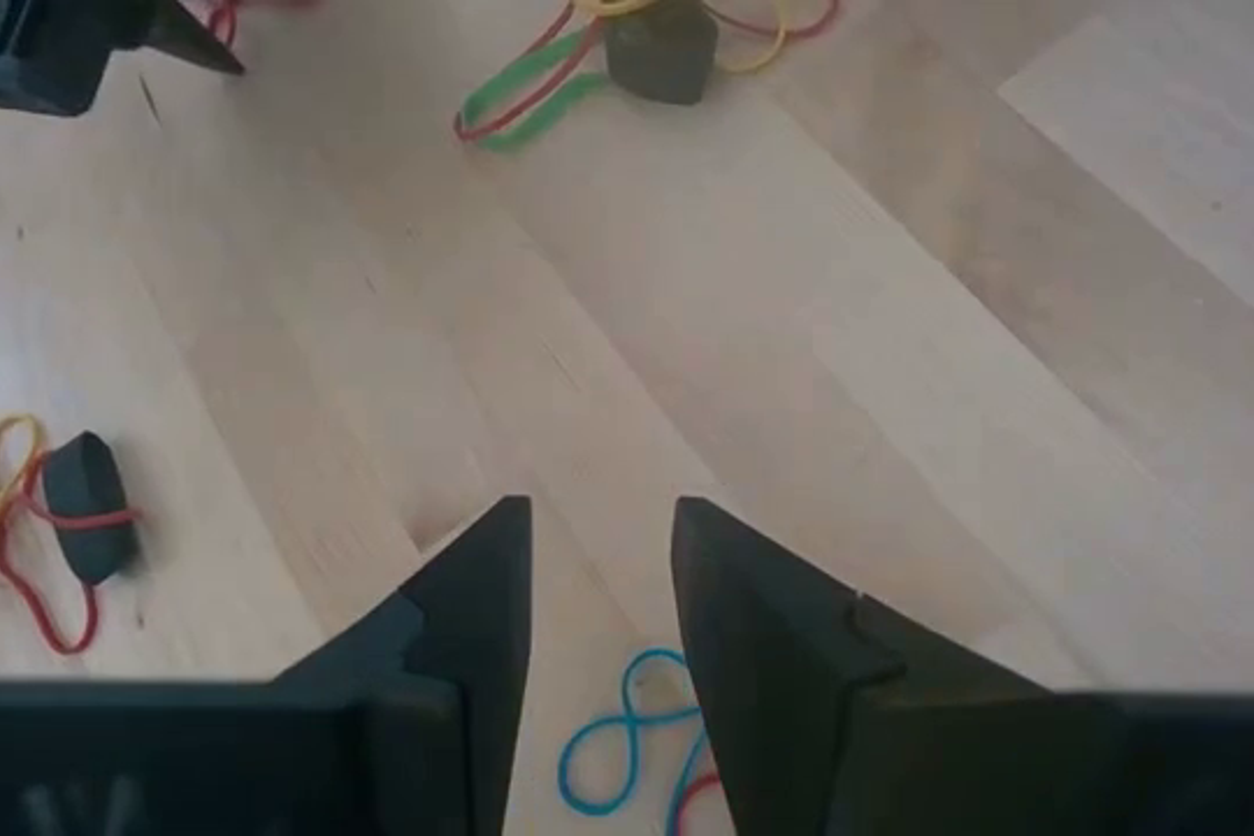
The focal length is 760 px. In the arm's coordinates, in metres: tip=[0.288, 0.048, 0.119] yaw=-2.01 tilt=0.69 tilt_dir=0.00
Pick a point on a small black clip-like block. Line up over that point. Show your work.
Small black clip-like block: pixel (665, 35)
Spot straight below the gripper: (710, 578)
Error right in the image ≈ -0.001 m
Error up in the image ≈ 0.173 m
Image right, in the arm's axes = (cos(yaw), sin(yaw)) = (cos(-2.01), sin(-2.01)) = (-0.425, -0.905)
Image up, in the arm's axes = (-sin(yaw), cos(yaw)) = (0.905, -0.425)
Move = error right * image right + error up * image up = -0.001 * (-0.425, -0.905) + 0.173 * (0.905, -0.425) = (0.157, -0.073) m
New position = tip + move = (0.288, 0.048) + (0.157, -0.073) = (0.445, -0.025) m
Length of the move = sqrt(0.157^2 + (-0.073)^2) = 0.173 m
Lined up before the move (within 0.02 m)? 0.173 >= 0.02, so no
